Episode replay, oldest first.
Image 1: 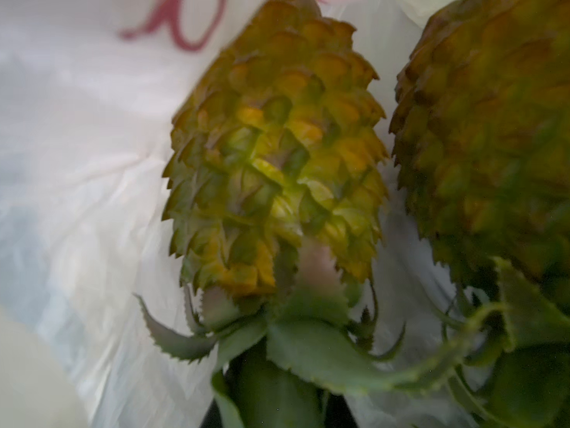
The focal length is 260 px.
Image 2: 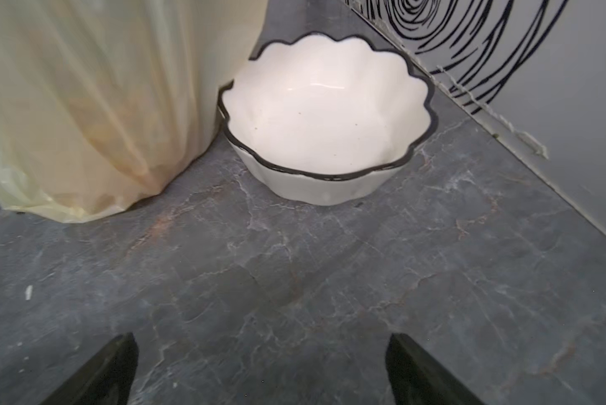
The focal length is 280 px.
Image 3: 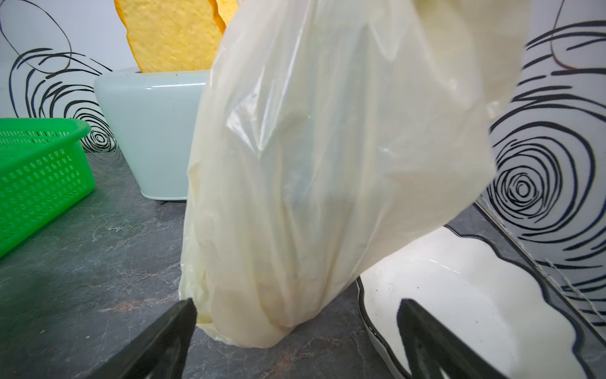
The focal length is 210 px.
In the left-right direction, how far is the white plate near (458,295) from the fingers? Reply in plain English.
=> It's 0.144 meters to the right.
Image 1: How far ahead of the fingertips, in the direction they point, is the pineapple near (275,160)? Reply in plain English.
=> Close to 0.009 meters.
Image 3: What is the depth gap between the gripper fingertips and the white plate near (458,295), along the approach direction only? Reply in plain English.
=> 0.069 meters more.
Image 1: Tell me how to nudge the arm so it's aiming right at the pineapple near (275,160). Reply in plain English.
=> Just 0.001 meters to the left and 0.072 meters up.
